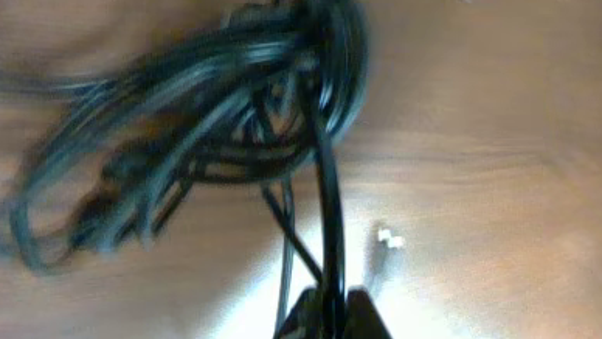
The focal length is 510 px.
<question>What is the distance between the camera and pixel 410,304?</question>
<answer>32.8 cm.</answer>
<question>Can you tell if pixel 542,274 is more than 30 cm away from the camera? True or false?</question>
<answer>True.</answer>
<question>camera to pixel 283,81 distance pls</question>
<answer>20.6 cm.</answer>
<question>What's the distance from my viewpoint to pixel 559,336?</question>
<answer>50.4 cm.</answer>
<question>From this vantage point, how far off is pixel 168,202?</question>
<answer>20.9 cm.</answer>
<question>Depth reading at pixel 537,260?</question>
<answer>42.8 cm.</answer>
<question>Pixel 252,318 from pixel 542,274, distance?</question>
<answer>30.4 cm.</answer>
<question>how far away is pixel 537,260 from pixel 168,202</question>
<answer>34.6 cm.</answer>
